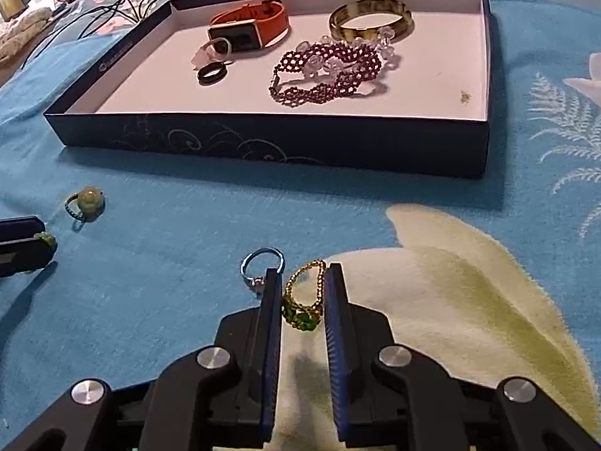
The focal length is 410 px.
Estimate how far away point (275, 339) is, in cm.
9.0
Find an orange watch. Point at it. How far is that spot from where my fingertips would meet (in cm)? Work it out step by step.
Where the fingertips would meet: at (303, 293), depth ≈ 12.9 cm
Orange watch: at (255, 25), depth ≈ 28.3 cm
Ahead = object depth - fingertip depth = 28.3 - 12.9 = 15.4 cm
Right of the fingertips ≈ -3.4 cm
Down from the fingertips ≈ -15.1 cm
Straight-line distance = √(ahead² + right² + down²) = √(15.4² + (-3.4)² + (-15.1)²) = 21.8 cm
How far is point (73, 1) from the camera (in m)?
2.129
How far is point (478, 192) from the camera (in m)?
0.163
